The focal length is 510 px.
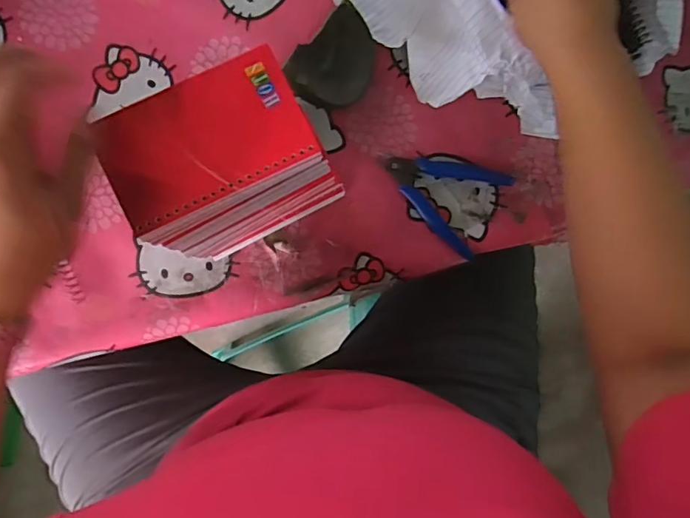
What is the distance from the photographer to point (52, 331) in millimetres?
443

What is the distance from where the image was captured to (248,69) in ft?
1.10

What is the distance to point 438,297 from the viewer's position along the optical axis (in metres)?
0.53

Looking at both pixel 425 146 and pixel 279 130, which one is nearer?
pixel 279 130

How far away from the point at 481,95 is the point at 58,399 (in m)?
0.50

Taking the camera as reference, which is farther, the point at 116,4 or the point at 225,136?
the point at 116,4

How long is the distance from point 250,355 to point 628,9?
0.95 meters

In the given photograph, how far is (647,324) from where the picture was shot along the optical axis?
0.29 m

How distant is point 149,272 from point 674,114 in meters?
0.51

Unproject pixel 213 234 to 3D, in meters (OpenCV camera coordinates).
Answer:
(-0.100, -0.019, 0.389)

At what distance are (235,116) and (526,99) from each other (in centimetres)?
24.3

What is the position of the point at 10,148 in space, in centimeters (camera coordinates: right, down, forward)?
(-15.7, -5.2, 24.1)

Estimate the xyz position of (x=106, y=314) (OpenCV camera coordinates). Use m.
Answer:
(-0.208, 0.048, 0.446)

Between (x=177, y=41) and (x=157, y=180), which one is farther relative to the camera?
(x=177, y=41)

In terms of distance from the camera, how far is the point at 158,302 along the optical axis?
1.472 ft

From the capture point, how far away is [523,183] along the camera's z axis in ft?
1.54

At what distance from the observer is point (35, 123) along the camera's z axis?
24.9 cm

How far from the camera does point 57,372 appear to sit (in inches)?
19.70

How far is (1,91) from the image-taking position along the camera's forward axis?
249mm

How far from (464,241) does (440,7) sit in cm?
20.1

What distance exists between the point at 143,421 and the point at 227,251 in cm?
18.6
